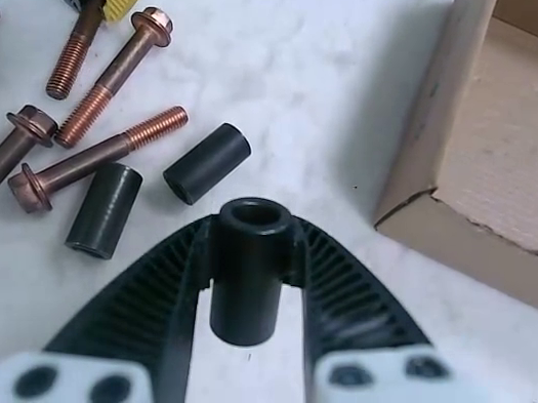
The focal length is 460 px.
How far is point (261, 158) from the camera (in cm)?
20.8
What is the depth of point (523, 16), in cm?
25.1
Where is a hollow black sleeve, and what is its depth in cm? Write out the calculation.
Position in the image: (250, 280)
Endpoints: (246, 346), (253, 198)
Span in the image = √((253 − 246)² + (346 − 198)²) = 148 px
Actual span ≈ 4.2 cm
Depth = focal length × actual span ÷ span in the image = 460 × 4.2 ÷ 148 = 13.1 cm
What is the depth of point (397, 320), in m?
0.090
